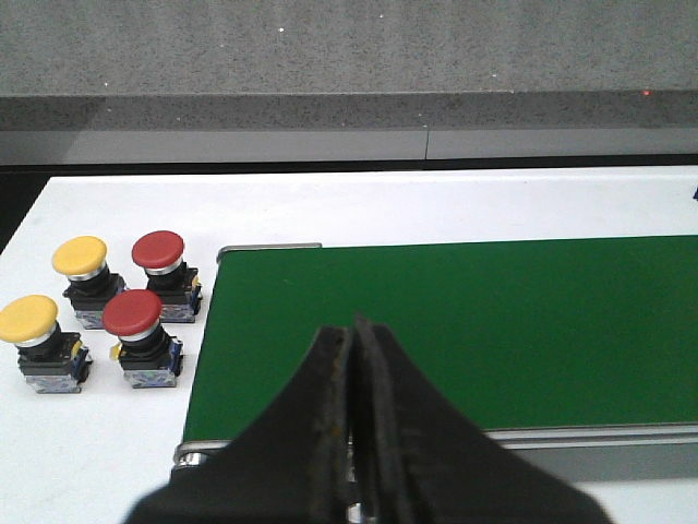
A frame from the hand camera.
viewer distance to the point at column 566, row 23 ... 62.4 cm
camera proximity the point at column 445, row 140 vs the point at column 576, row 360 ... the point at column 576, row 360
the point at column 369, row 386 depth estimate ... 9.3 cm
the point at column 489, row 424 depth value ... 29.8 cm
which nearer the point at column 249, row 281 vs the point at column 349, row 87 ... the point at column 249, row 281
